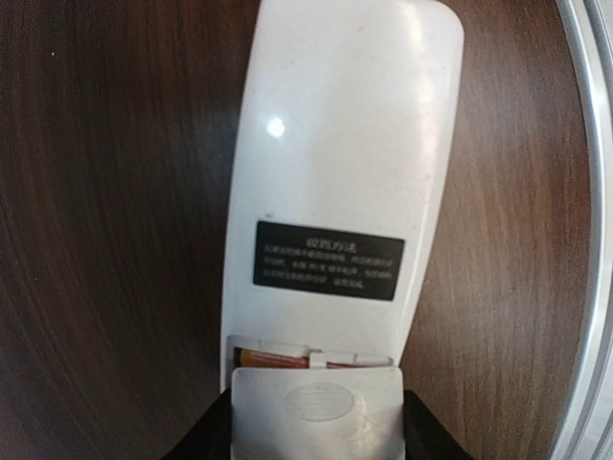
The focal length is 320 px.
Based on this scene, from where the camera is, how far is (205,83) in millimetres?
88

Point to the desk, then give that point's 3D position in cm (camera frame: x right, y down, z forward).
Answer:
[115, 240], at (-7.1, 0.0, 10.0)

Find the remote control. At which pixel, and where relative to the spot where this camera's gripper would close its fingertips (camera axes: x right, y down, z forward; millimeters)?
[335, 144], offset (4, -75, -20)

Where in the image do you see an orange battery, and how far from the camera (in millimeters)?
(273, 358), 86 millimeters

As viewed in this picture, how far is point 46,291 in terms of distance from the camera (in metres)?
0.108

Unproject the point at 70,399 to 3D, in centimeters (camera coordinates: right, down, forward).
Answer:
(-12.8, 8.4, 12.2)

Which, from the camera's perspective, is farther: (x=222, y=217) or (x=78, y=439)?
(x=78, y=439)

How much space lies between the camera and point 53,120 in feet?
0.300

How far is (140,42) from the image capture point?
0.085 metres

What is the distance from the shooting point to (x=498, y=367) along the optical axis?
0.107 metres

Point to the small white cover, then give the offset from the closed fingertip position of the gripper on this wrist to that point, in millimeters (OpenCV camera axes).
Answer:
[316, 402], offset (-1, -9, -14)

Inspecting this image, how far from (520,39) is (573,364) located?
0.446ft

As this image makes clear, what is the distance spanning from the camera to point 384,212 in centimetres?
7.6

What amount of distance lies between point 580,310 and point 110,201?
18.7 cm

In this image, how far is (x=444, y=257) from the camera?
0.320 ft

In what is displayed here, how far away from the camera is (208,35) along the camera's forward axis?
8.5 centimetres

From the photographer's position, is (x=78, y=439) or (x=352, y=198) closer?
(x=352, y=198)

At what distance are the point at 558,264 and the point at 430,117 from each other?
0.078m

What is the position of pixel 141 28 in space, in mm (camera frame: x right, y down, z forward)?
(-60, -73, 84)

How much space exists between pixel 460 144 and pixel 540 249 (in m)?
0.049

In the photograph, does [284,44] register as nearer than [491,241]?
Yes
